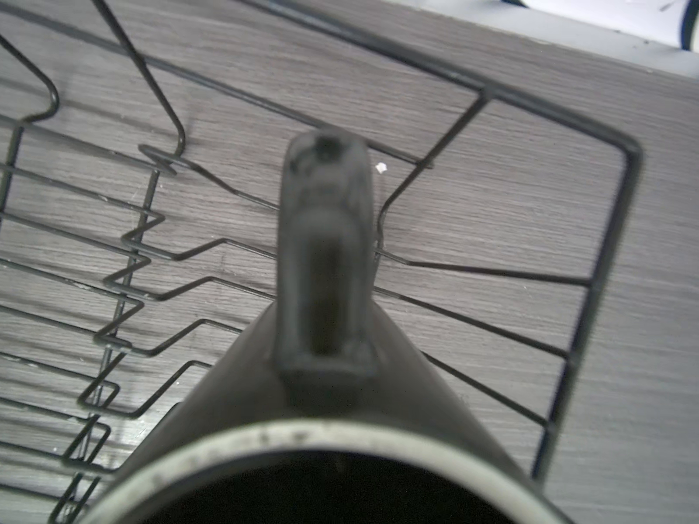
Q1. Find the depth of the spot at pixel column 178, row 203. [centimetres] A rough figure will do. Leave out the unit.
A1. 19

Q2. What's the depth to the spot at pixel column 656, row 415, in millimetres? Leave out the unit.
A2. 270

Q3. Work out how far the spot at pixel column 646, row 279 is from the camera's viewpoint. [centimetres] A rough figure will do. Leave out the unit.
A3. 26

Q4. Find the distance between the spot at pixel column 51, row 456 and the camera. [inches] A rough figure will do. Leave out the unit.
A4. 7

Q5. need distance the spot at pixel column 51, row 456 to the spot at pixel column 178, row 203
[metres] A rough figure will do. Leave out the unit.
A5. 0.18

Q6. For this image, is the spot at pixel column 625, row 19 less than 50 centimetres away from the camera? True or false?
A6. true

